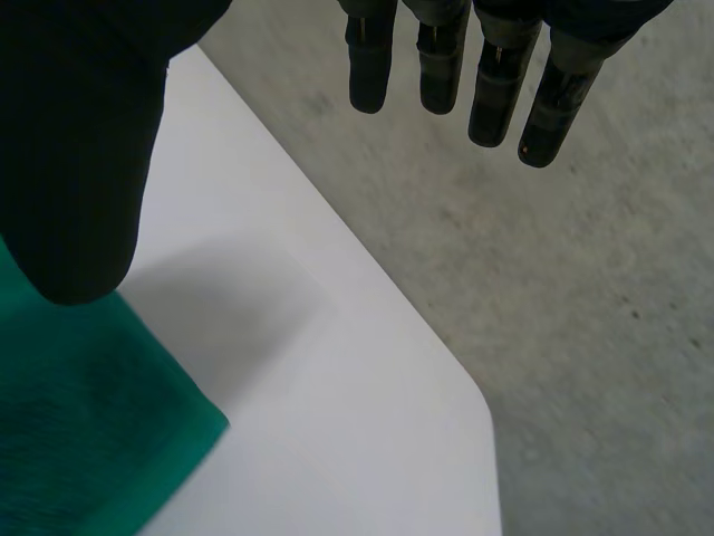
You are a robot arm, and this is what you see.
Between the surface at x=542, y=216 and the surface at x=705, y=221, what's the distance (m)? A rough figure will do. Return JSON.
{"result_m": 0.17}
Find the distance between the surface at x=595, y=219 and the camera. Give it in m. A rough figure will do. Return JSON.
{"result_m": 0.50}
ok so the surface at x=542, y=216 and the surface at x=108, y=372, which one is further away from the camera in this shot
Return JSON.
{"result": "surface at x=542, y=216"}
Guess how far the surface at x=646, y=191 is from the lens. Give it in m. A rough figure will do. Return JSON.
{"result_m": 0.48}
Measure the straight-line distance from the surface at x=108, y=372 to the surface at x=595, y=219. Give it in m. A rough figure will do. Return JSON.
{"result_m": 0.50}
